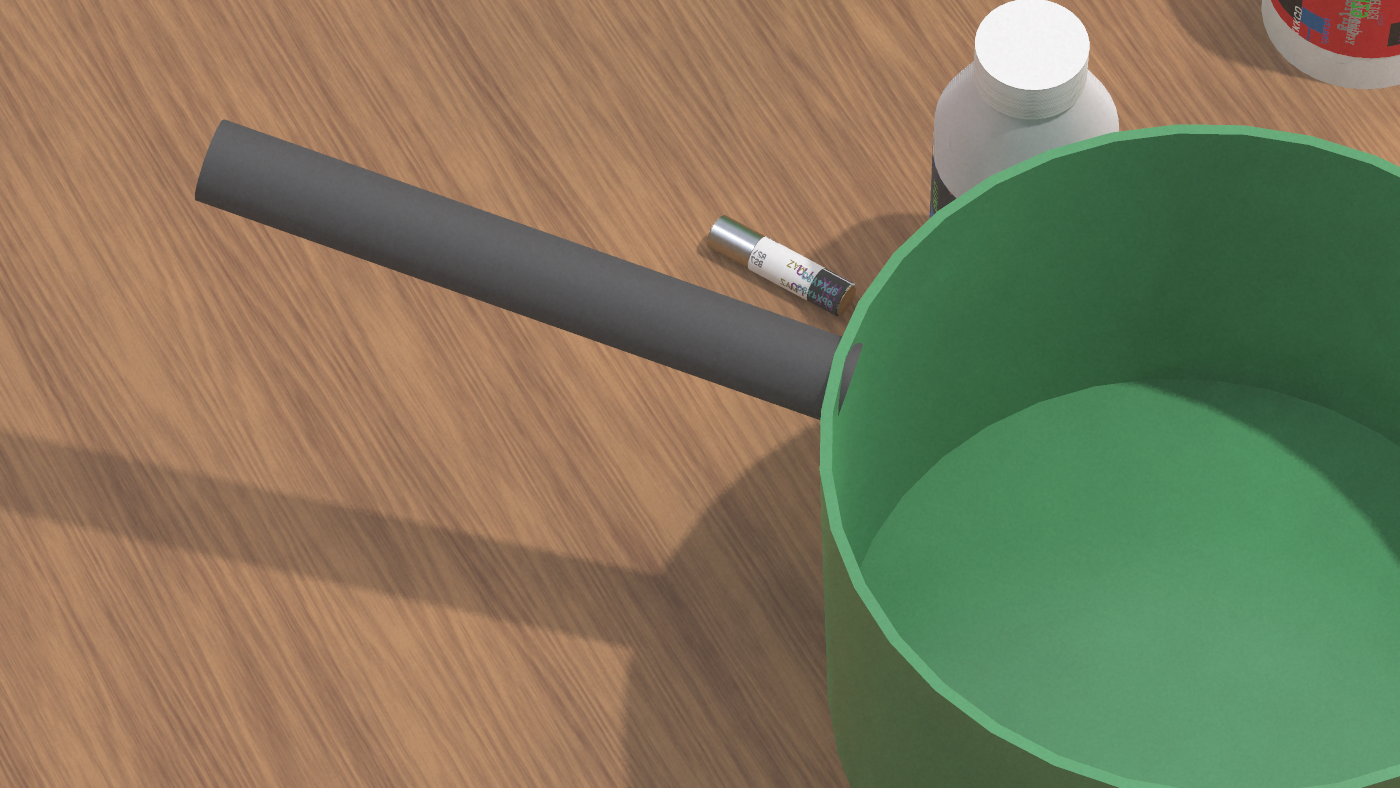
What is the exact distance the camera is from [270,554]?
1340mm

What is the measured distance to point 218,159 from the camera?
1.235m

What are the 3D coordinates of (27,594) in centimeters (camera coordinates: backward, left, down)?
(-133.4, 18.3, 5.4)

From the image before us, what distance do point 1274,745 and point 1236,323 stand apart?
0.119 metres

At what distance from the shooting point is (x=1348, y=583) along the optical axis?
4.348 ft

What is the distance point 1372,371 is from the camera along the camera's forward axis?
133.2cm

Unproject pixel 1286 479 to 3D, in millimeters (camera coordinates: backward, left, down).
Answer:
(-1344, -161, 23)

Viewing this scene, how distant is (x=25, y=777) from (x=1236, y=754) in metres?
0.321

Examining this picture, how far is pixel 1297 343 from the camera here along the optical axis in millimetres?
1338

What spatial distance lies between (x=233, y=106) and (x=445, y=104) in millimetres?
62

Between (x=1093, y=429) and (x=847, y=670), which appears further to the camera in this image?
(x=1093, y=429)

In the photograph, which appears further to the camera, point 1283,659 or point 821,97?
point 821,97

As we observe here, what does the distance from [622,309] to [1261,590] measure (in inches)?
8.16

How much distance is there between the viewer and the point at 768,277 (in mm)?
1381

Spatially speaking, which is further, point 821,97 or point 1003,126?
point 821,97

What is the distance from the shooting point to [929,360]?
51.28 inches

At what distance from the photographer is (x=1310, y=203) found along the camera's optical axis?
4.224 ft

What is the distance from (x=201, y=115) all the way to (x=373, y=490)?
0.458 ft

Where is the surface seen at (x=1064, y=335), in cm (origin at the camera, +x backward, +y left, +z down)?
(-133.6, -9.9, -1.6)

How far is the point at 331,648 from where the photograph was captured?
4.341ft

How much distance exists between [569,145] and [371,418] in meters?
0.108
